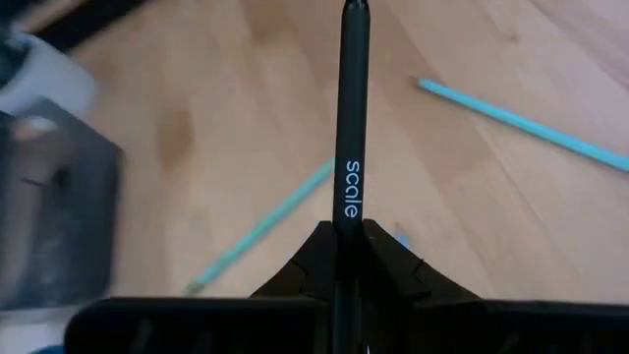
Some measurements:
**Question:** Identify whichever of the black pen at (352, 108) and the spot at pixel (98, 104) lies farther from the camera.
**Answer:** The spot at pixel (98, 104) is further away.

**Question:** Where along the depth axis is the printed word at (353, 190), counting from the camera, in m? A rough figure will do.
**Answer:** The camera is 0.10 m from the printed word at (353, 190).

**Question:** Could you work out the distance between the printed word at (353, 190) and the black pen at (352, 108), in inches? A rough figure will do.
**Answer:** Close to 1 in.

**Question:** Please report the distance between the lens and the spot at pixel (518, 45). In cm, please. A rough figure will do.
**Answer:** The spot at pixel (518, 45) sits about 25 cm away.

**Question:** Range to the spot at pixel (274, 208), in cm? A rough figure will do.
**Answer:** Close to 27 cm.

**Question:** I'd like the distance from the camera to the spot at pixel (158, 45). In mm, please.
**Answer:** Around 416 mm.

